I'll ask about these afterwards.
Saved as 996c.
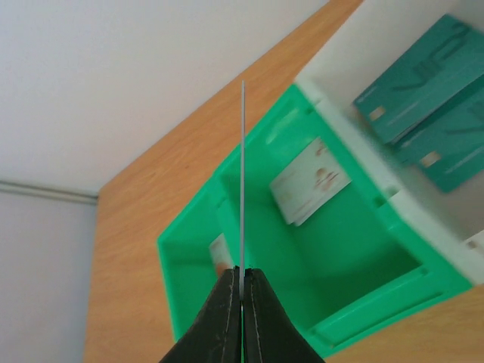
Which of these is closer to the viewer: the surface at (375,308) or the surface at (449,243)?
the surface at (449,243)

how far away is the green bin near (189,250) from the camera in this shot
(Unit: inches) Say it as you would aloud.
fourteen inches

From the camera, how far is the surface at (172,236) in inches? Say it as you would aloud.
fourteen inches

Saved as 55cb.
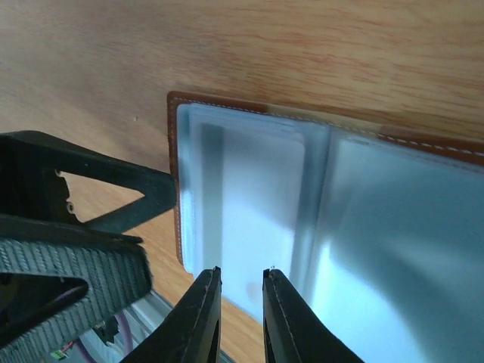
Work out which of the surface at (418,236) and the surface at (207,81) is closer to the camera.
the surface at (418,236)

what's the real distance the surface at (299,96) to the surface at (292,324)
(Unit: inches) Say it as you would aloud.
three inches

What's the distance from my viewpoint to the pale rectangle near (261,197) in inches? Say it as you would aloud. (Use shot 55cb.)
five inches

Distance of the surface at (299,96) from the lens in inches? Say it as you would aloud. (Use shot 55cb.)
four inches

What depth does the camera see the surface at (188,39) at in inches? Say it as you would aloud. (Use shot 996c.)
fifteen inches

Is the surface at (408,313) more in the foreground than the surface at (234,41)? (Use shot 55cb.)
yep

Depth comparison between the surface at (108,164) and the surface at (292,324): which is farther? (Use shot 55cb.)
the surface at (108,164)

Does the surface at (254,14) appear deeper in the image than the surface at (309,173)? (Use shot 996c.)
yep

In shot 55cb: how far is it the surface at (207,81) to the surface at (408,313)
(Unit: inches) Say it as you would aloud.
five inches

